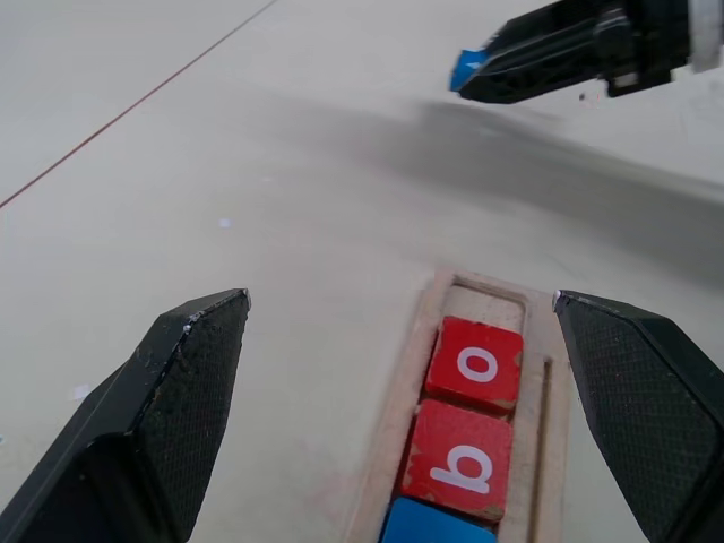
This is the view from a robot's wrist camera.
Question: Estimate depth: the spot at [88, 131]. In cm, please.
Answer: 24.5 centimeters

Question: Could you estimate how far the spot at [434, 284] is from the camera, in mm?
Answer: 192 millimeters

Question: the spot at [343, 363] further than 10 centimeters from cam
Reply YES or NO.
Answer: YES

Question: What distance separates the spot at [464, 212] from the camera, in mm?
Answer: 224 millimeters

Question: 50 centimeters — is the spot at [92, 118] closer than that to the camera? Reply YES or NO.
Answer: YES

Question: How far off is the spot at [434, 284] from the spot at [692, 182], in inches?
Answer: 7.0 inches

